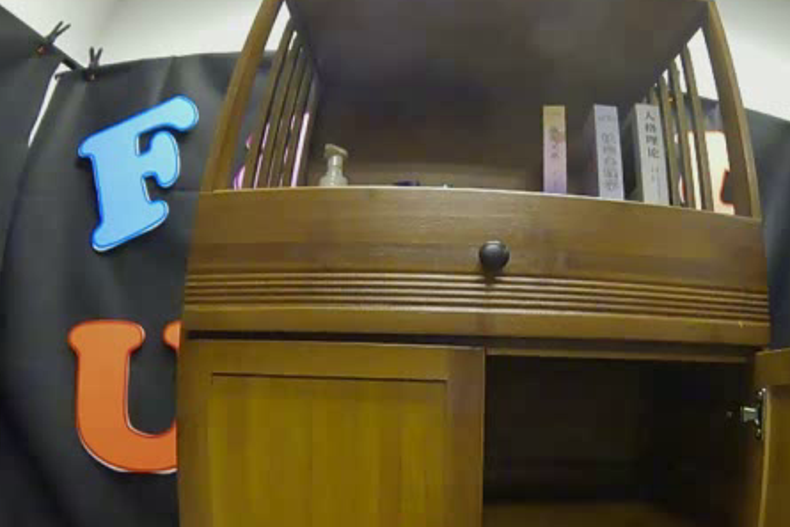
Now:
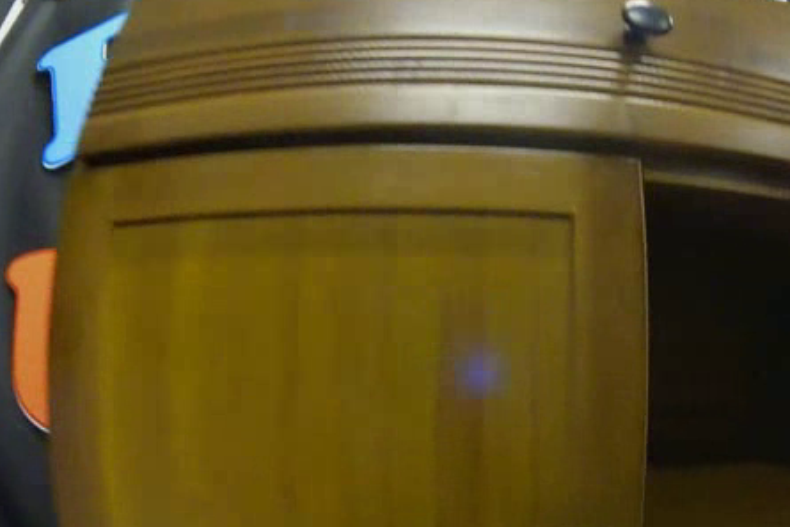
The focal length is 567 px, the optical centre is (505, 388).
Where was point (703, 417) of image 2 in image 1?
[596, 466]
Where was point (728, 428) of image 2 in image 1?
[616, 474]
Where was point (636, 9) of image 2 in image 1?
[490, 250]
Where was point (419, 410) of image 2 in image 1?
[368, 477]
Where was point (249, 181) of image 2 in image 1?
[283, 360]
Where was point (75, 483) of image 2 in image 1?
[191, 507]
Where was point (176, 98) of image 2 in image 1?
[239, 301]
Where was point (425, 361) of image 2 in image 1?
[371, 453]
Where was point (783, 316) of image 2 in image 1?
[656, 393]
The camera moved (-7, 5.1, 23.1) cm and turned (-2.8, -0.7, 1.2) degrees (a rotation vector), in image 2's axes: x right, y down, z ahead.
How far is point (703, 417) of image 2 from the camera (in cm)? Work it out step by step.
Same point in image 1: (596, 466)
Lens distortion: too large to triangulate
Depth by eye ≈ 58.8 cm
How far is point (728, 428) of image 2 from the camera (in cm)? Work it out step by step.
Same point in image 1: (616, 474)
Lens distortion: too large to triangulate
Depth by eye ≈ 59.3 cm
